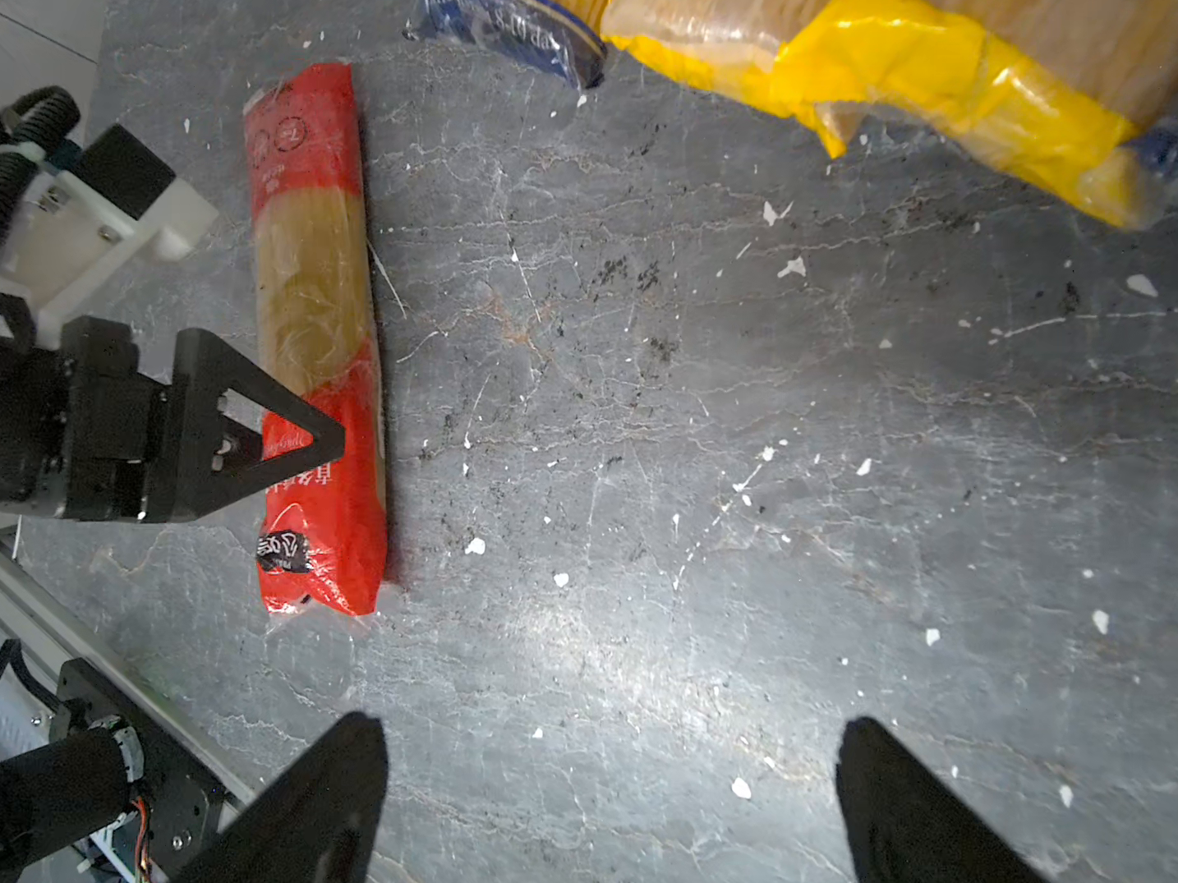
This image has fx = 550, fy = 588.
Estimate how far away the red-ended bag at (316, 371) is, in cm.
29.0
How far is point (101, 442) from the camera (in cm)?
19.1
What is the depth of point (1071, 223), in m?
0.19
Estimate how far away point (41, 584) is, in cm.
47.3
